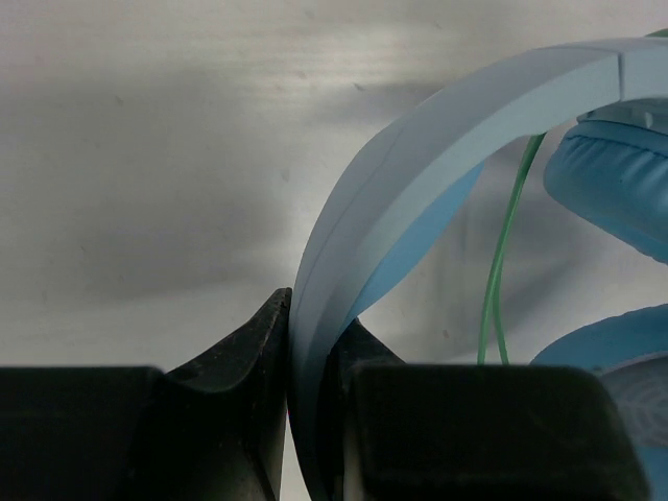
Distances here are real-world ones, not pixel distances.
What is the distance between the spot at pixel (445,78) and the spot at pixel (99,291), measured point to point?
176 mm
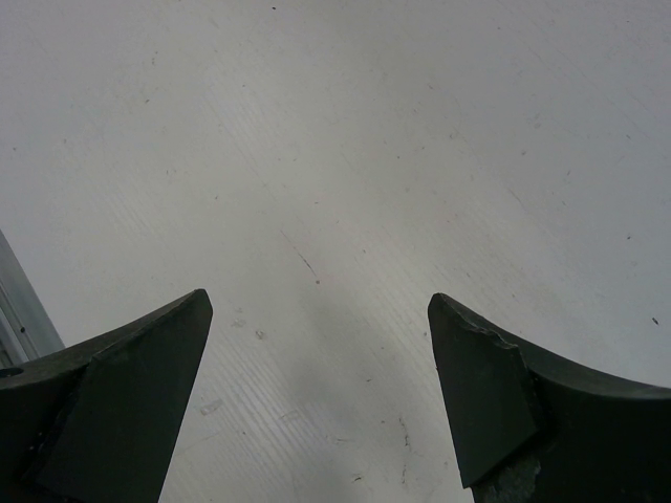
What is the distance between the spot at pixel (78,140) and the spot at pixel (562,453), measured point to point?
337 mm
